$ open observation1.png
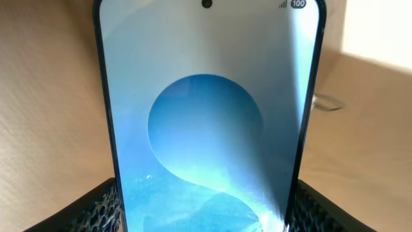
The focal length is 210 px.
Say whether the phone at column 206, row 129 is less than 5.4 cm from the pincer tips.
Yep
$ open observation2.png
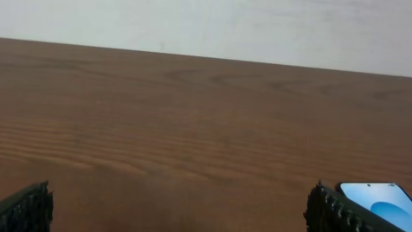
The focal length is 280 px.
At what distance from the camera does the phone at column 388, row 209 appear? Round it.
Approximately 29 cm
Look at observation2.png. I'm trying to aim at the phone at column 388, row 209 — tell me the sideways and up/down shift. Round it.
Right 22 cm, down 16 cm
